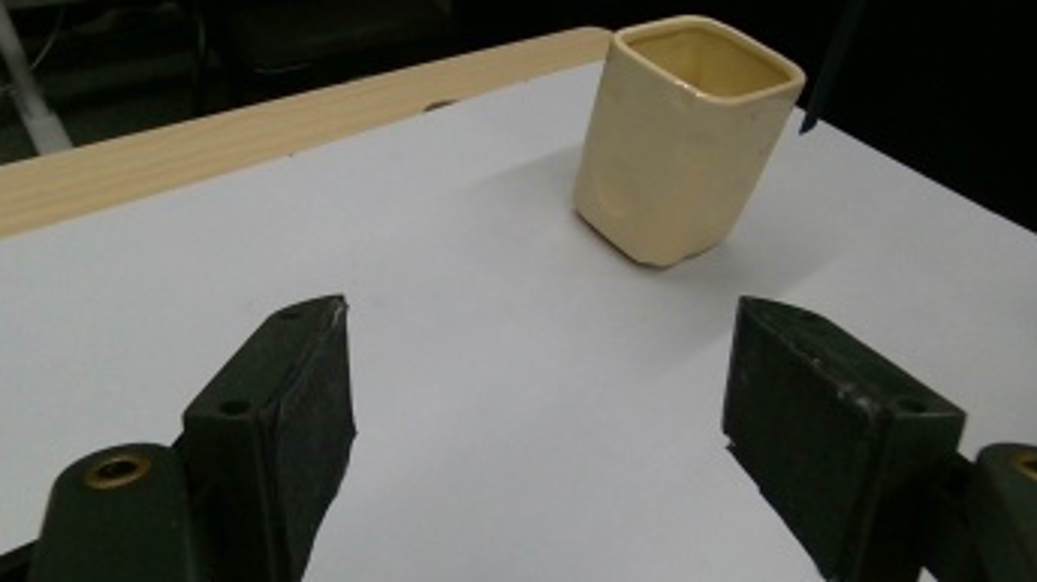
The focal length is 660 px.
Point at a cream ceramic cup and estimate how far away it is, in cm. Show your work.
Location: (703, 61)
Opposite edges: (618, 248), (725, 25)
Size in pixels = √((725 − 618)² + (248 − 25)²) = 247 px
Real size ≈ 13.3 cm
Depth = focal length × real size / size in pixels = 660 × 13.3 / 247 = 35.5 cm
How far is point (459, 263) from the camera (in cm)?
36.7
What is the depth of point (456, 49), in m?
1.158
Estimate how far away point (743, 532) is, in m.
0.274
